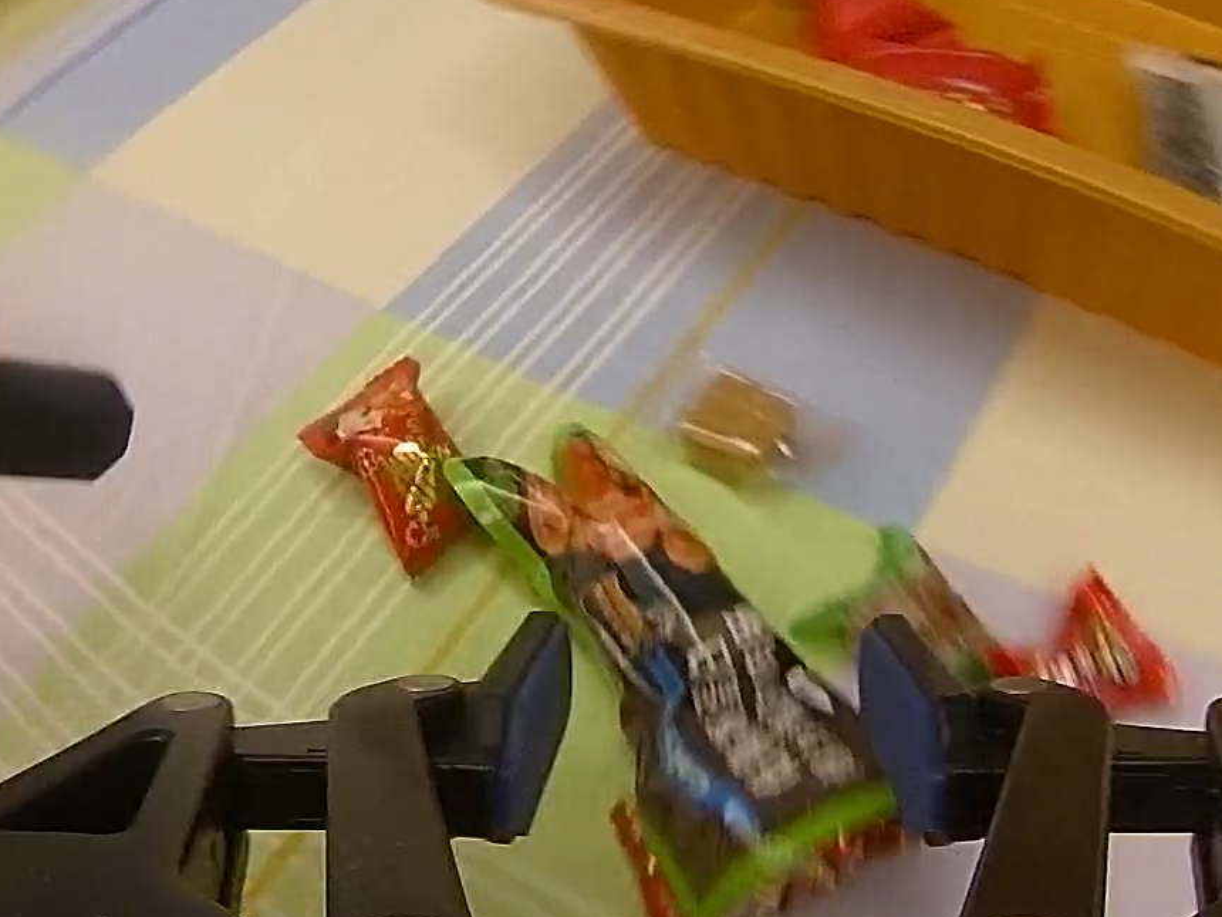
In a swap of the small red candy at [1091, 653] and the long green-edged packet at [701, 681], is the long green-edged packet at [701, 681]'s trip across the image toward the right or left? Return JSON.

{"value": "right"}

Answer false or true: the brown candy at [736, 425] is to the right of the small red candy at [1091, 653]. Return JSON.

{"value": "false"}

